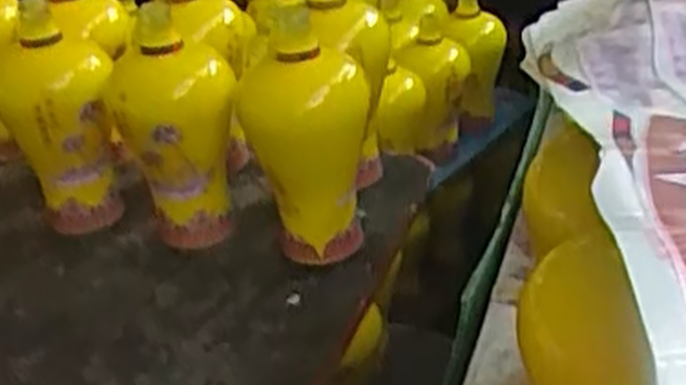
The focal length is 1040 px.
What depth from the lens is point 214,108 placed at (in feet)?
2.804

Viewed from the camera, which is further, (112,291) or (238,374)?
(112,291)

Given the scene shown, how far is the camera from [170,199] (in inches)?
34.85

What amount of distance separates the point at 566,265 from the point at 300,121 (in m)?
0.350

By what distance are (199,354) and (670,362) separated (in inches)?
21.01

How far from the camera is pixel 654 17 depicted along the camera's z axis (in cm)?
52.7

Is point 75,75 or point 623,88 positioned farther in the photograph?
point 75,75

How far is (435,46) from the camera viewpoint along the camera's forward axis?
1312mm

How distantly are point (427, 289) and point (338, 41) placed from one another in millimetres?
696

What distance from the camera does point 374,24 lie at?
856mm

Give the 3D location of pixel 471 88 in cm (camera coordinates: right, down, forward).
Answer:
(17.1, -13.9, 138.5)

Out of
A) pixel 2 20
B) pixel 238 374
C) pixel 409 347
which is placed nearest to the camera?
pixel 238 374

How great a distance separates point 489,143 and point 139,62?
656mm

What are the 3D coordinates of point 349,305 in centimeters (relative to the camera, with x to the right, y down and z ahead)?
(0.5, 8.9, 81.6)

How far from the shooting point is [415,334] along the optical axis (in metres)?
1.162

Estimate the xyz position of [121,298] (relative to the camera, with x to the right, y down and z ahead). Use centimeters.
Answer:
(-18.3, 8.7, 85.8)

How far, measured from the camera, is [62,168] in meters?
0.876

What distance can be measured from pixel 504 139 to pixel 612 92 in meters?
0.980

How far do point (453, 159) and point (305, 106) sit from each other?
745 millimetres

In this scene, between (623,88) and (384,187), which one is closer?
(623,88)

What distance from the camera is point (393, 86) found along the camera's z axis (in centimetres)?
128.4

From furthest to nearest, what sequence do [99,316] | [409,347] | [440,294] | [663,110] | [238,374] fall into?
[440,294], [409,347], [99,316], [238,374], [663,110]

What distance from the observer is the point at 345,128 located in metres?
0.789
